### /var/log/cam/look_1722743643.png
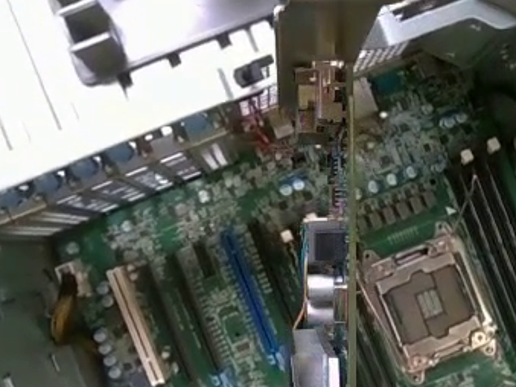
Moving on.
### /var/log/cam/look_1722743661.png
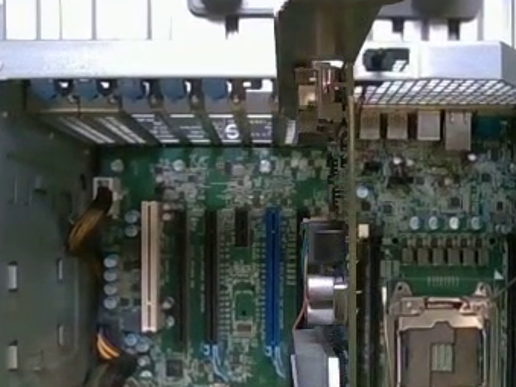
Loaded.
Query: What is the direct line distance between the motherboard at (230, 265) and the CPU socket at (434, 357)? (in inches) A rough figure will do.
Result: Straight line: 6in.
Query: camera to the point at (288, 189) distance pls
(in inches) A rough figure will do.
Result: Roughly 16in from the viewpoint.
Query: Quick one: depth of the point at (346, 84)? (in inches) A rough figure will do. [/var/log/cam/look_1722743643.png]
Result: It's 6in away.
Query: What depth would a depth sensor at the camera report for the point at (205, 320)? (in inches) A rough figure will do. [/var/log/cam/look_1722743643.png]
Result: 16in from the camera.
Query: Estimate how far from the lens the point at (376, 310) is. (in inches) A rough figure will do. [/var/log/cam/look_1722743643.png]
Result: 16in from the camera.
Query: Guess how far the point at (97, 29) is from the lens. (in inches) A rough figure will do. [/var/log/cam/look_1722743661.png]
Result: 17in.
